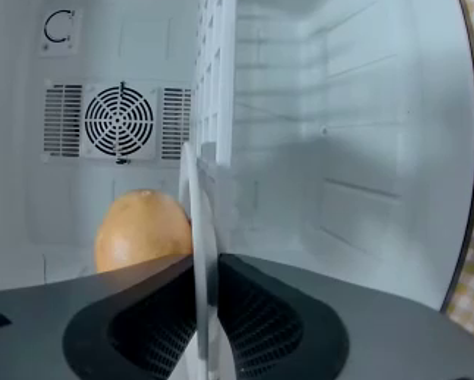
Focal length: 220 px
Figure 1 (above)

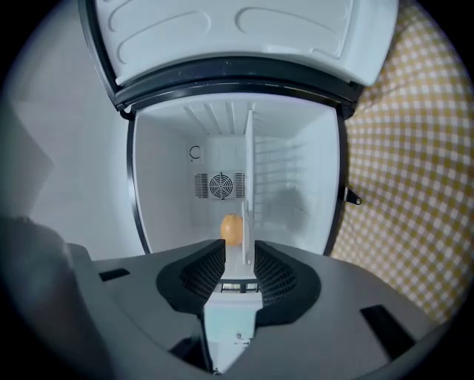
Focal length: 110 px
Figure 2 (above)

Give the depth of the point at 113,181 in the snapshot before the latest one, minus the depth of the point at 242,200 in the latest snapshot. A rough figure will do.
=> -16 centimeters
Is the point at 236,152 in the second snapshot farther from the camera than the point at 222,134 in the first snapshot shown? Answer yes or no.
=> yes
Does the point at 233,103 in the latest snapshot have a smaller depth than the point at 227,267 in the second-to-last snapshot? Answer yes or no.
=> no
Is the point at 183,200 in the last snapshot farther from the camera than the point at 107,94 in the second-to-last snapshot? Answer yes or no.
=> yes
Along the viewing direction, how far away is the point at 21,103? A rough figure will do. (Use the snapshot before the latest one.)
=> 17 centimeters
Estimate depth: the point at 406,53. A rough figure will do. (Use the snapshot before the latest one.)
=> 15 centimeters
